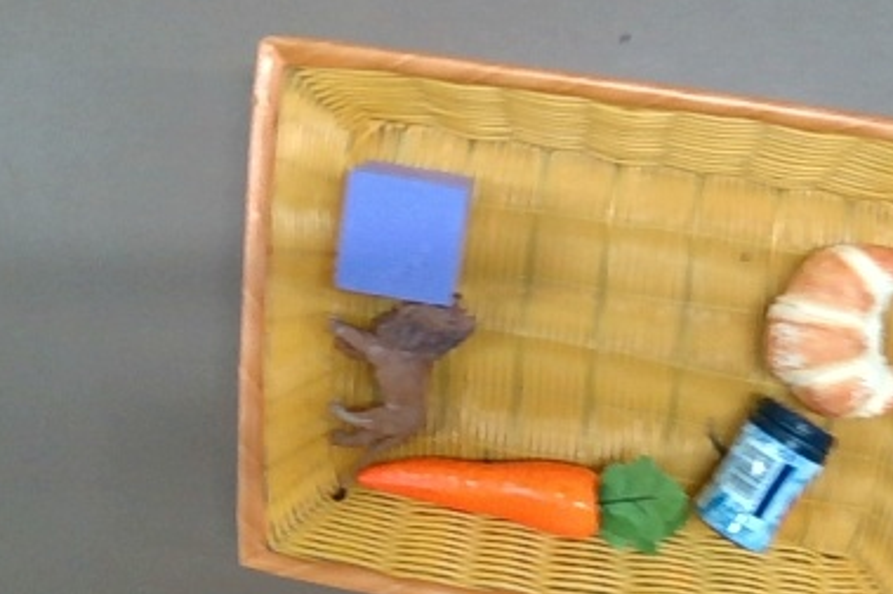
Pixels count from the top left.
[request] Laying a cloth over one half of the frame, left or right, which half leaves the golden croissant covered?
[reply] right
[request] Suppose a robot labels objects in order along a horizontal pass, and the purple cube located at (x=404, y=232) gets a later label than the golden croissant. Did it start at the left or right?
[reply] right
